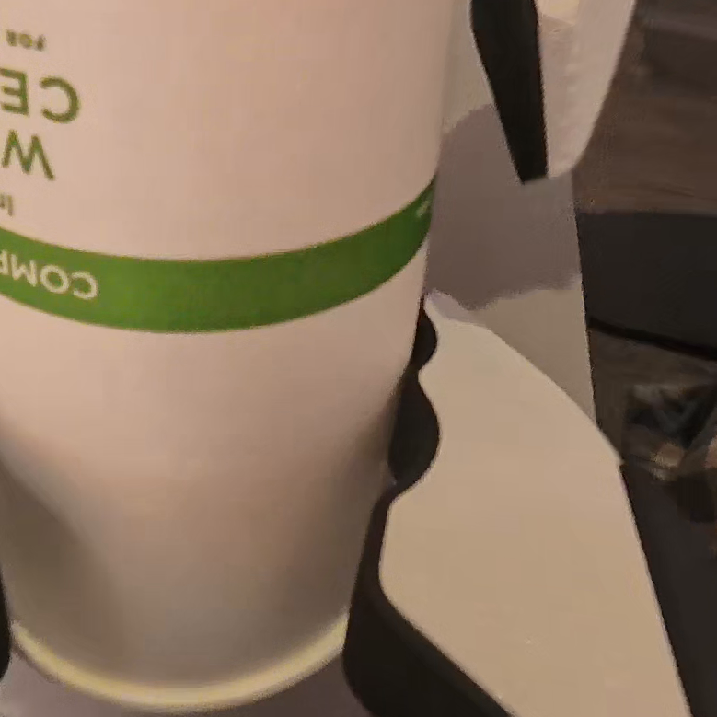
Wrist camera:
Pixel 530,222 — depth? 36.7 centimetres.
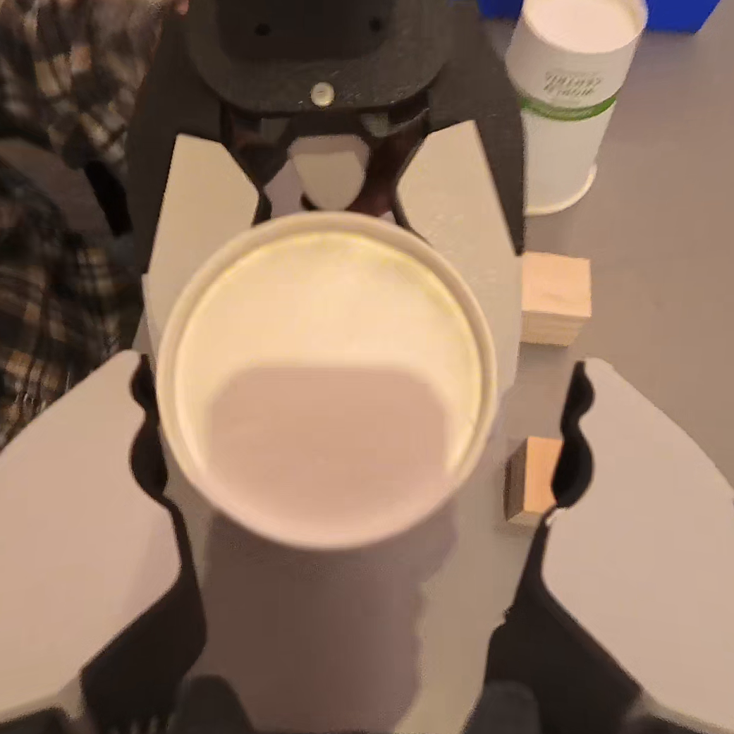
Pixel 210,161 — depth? 16.2 centimetres.
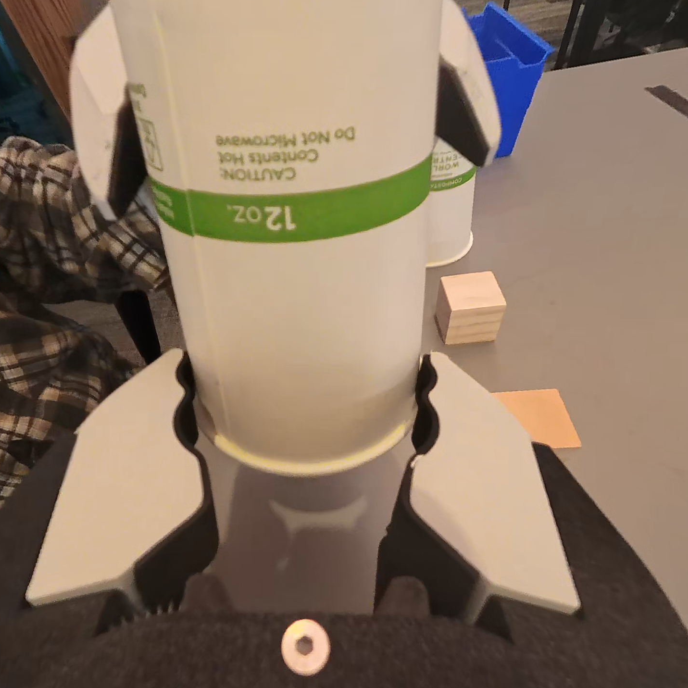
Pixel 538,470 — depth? 8.3 centimetres.
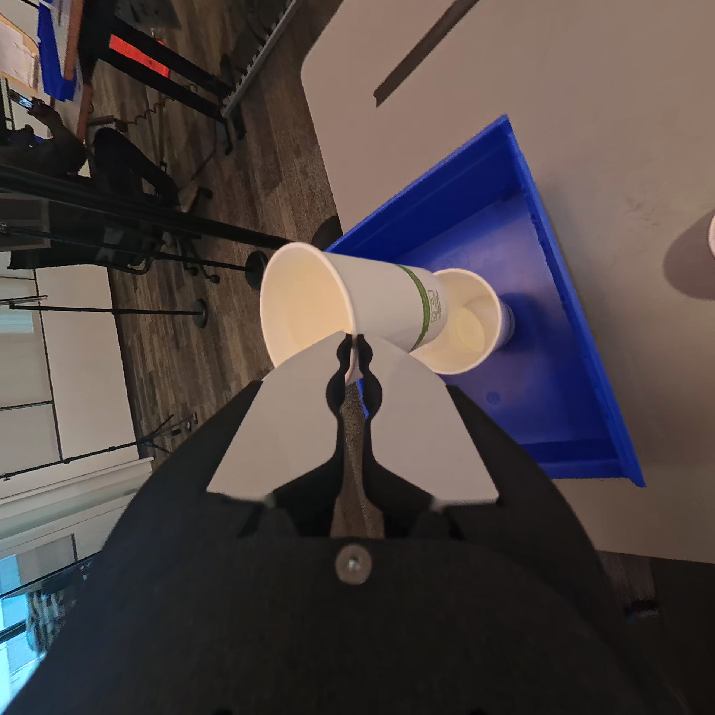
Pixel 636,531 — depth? 27.4 centimetres.
